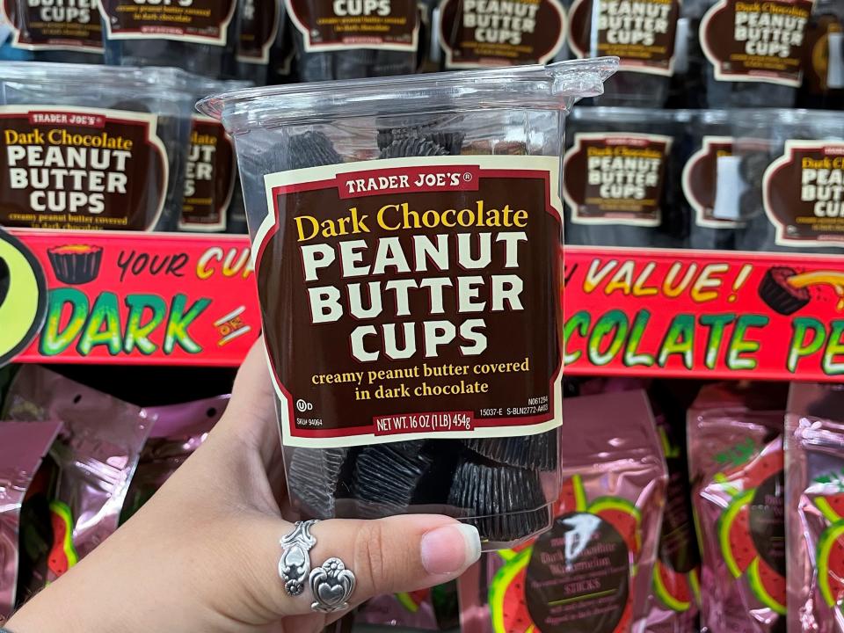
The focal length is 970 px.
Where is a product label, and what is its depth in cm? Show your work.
Location: (412, 299)
Edges: (267, 333), (557, 262)
Apparent span = √((557 − 267)² + (333 − 262)²) = 299 px
Actual span ≈ 8.4 cm
Distance = focal length × actual span / apparent span = 970 × 8.4 / 299 = 27.3 cm
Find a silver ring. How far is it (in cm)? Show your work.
Location: (296, 557)
Edges: (289, 595), (302, 521)
Apparent span = √((302 − 289)² + (595 − 521)²) = 75 px
Actual span ≈ 2.1 cm
Distance = focal length × actual span / apparent span = 970 × 2.1 / 75 = 27.2 cm
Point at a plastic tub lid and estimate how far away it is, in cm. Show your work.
Location: (411, 92)
Edges: (200, 110), (615, 68)
Apparent span = √((615 − 200)² + (110 − 68)²) = 417 px
Actual span ≈ 11.7 cm
Distance = focal length × actual span / apparent span = 970 × 11.7 / 417 = 27.2 cm
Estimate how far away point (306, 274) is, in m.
0.272
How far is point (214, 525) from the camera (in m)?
0.286
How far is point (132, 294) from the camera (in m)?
0.352
